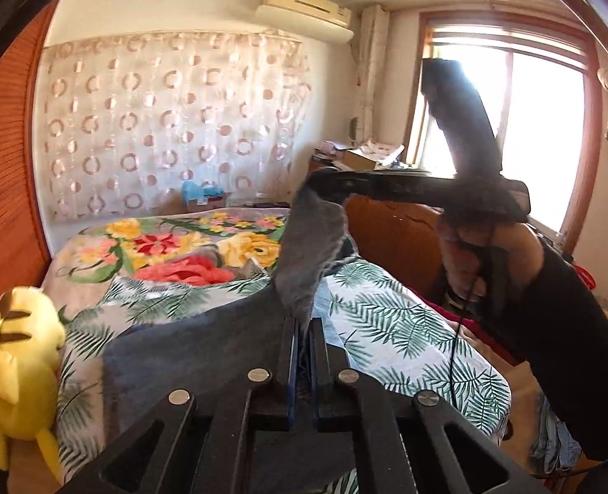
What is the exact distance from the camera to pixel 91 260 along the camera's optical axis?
0.756 meters

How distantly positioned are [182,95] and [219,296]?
1.764m

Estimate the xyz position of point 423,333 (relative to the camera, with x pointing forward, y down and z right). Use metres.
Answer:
(0.412, 0.155, 0.218)

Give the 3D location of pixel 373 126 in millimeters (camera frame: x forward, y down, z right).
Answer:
(2005, -1052, 595)

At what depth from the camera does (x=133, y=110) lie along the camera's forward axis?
1343 millimetres

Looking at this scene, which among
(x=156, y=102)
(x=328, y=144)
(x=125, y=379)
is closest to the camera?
(x=125, y=379)

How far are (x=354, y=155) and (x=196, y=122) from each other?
1239mm

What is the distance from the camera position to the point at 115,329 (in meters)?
0.306

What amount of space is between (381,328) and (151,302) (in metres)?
0.400

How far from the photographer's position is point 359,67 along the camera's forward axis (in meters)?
1.863

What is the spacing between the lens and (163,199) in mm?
1786

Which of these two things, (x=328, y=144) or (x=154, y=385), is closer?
(x=154, y=385)

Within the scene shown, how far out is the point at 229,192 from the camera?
2.036m

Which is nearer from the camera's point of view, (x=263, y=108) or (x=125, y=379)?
(x=125, y=379)

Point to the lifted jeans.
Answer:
[211, 350]

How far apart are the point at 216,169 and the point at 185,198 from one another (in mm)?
346

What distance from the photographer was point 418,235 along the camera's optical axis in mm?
1444

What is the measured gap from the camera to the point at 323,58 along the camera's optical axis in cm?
183.9
